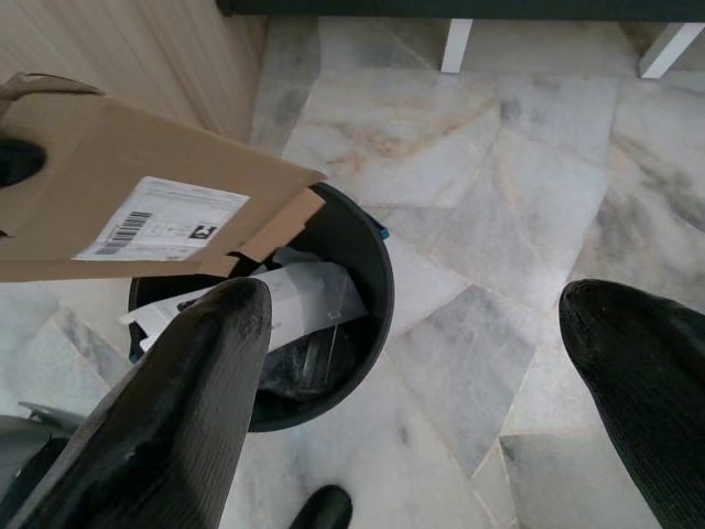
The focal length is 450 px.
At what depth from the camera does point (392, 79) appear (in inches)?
35.38

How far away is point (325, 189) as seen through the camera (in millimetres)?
528

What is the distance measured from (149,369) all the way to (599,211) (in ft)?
2.89

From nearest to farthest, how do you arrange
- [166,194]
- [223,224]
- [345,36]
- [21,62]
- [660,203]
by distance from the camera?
[166,194]
[223,224]
[21,62]
[660,203]
[345,36]

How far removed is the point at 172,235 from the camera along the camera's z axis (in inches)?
13.16

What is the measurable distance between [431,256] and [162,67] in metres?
0.50

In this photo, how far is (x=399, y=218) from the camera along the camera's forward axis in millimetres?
807

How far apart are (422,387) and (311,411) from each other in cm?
28.7

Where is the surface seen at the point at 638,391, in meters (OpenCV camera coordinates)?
(0.048, 0.022, 0.074)

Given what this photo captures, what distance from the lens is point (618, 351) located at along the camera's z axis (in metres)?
0.08

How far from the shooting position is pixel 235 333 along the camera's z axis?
77 millimetres

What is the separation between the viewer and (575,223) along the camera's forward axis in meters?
0.79

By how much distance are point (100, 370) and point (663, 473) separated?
2.733 ft

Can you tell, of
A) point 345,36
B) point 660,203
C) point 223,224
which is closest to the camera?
point 223,224

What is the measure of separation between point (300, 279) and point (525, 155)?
0.50 metres

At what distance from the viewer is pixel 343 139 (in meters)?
0.86

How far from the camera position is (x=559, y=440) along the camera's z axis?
0.69 metres

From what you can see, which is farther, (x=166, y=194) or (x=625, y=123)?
(x=625, y=123)

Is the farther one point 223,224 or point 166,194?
point 223,224

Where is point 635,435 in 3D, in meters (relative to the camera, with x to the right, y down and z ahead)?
(0.049, 0.031, 0.076)

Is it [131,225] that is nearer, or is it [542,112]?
[131,225]

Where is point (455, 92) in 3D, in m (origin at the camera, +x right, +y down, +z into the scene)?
(0.206, -0.331, 0.886)

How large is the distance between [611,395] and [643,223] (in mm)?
853
